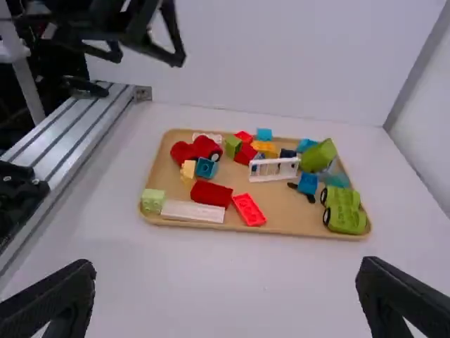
Q: Is the bright red plastic block near column 249, row 210 beyond where the jaws end up after a 20 cm advance along their pointing direction? Write 1 for yes and 0 for no.
A: 1
Q: Give the lateral move that would center the gripper on the bright red plastic block near column 249, row 210. [centimeters]
A: My estimate is 4 cm to the right.
